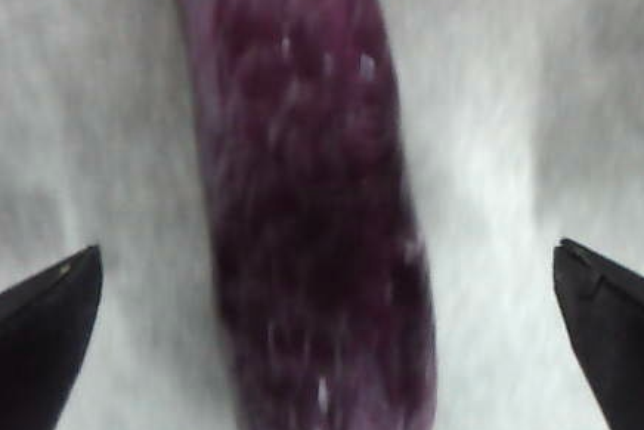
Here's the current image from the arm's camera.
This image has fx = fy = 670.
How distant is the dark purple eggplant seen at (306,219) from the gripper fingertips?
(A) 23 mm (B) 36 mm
A
